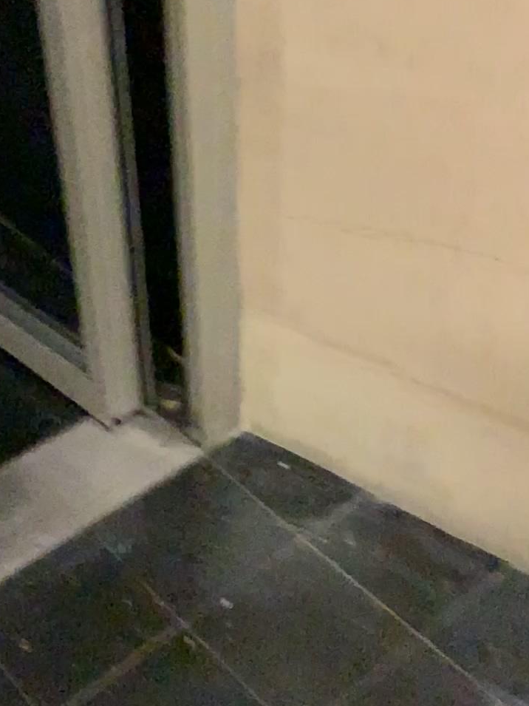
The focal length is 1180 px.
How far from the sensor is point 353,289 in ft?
4.57

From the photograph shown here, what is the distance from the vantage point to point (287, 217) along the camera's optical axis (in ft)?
4.55

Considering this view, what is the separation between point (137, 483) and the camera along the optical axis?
160 centimetres

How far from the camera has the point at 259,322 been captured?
150 centimetres

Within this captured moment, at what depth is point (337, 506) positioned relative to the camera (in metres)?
1.56

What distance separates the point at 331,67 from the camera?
4.03 feet

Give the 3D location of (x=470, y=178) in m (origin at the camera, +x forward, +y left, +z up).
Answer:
(1.20, -0.21, 0.18)

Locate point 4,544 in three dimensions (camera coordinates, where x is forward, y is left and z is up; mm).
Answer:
(1519, 339, -250)

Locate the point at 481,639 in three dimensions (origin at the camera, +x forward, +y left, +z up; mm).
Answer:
(1407, -253, -334)

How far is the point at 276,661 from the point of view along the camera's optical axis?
4.53 ft

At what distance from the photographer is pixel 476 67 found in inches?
44.5

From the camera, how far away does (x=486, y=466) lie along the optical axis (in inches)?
56.7
